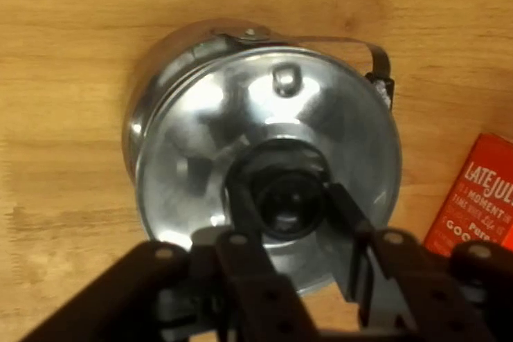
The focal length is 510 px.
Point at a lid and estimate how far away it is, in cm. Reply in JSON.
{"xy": [274, 91], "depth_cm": 16.5}
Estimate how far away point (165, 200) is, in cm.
17.4
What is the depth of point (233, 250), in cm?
12.2
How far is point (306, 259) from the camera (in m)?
0.18
